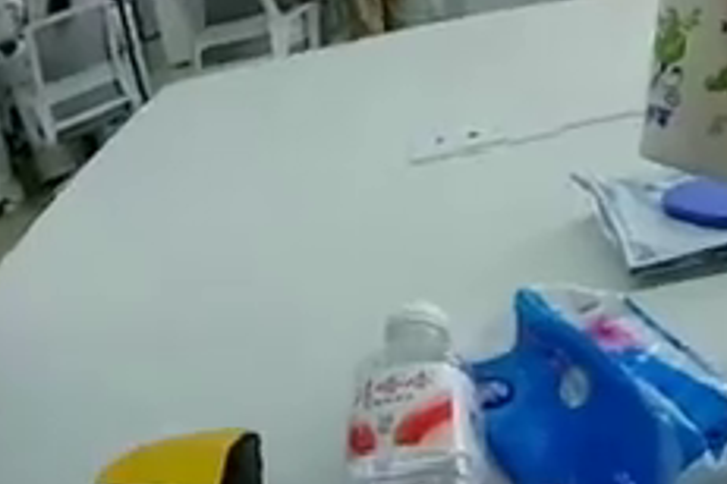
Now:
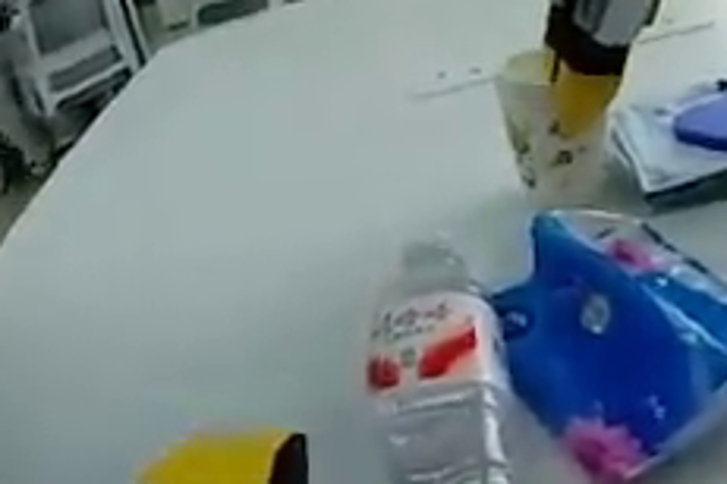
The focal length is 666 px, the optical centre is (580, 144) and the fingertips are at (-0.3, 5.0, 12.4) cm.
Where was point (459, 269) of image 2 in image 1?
[441, 339]
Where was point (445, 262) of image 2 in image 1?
[427, 333]
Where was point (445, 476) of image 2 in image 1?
out of view
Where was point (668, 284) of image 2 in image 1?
[647, 361]
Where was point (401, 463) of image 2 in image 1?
out of view
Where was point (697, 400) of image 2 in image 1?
[667, 478]
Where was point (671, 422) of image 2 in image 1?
out of view
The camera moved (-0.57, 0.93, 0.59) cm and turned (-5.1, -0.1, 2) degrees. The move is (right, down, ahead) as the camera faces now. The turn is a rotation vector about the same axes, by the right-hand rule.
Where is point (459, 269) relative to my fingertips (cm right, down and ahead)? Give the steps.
Match in image 1: (441, 339)
Lens distortion: too large to triangulate
Depth by eye ≈ 28.5 cm
Right of the camera ≈ -5.3 cm
Down from the camera ≈ 5.5 cm
From the fingertips = (right, down, depth) - fingertips = (-5.3, 5.5, 28.5) - (-0.3, 5.0, 12.4) = (-5.0, 0.5, 16.1) cm
Between the fingers? no
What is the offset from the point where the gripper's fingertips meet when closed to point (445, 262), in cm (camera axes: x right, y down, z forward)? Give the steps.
Match in image 1: (427, 333)
Lens distortion: too large to triangulate
Depth by eye ≈ 29.0 cm
Right of the camera ≈ -6.1 cm
Down from the camera ≈ 5.3 cm
From the fingertips = (right, down, depth) - fingertips = (-6.1, 5.3, 29.0) - (-0.3, 5.0, 12.4) = (-5.8, 0.3, 16.6) cm
Between the fingers? no
